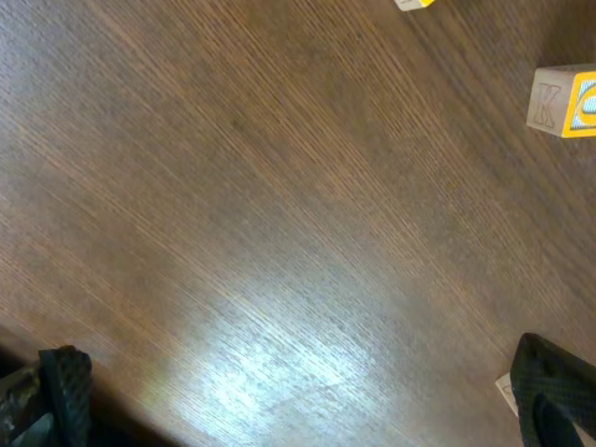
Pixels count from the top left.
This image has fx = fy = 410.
Please say whether the block at (581, 93) lies to the right of the robot's hand. Return a boolean.
True
How far in front of the tool tip does the block at (581, 93) sit along the gripper's axis, ignoring sideways offset? Reply in plain English.
The remaining forward travel before the fingers are even with the block at (581, 93) is 0.124 meters.
In the wrist-mounted camera's picture, how far above or below the tool's aim does the block at (581, 93) appear? Reply in plain English.
The up/down offset of the block at (581, 93) from the tool axis, in the end effector's frame, is 0.045 meters up.
